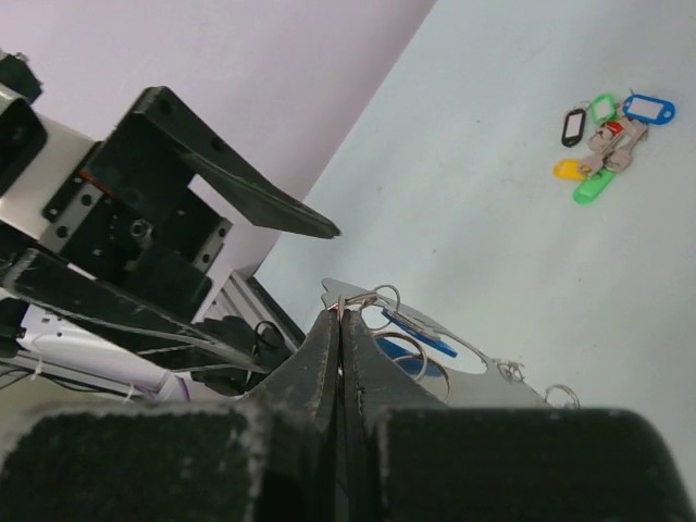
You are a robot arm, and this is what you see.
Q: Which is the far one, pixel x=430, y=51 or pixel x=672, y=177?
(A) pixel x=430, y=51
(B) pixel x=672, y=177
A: A
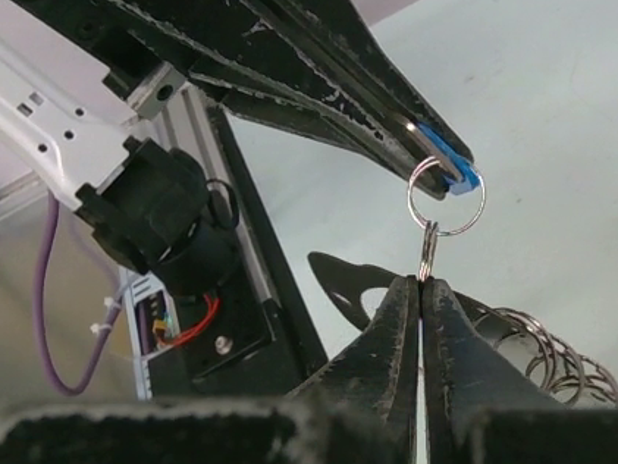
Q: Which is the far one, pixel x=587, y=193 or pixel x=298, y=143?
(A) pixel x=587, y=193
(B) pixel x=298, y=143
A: B
